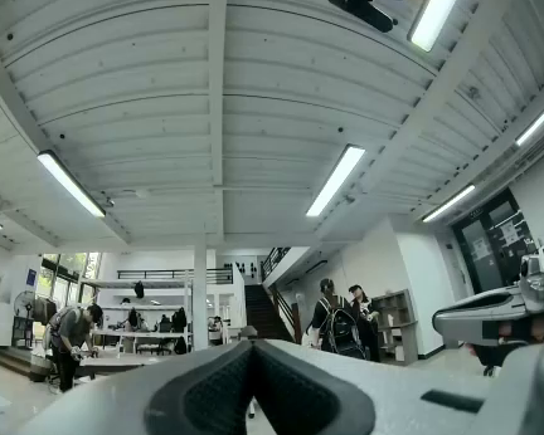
The point at (261, 103): less than 7.8 feet from camera?
(a) Yes (b) No
a
The point at (291, 209): less than 8 feet from camera?
(a) Yes (b) No
b
The point at (146, 108): less than 2 feet from camera?
(a) No (b) Yes
a
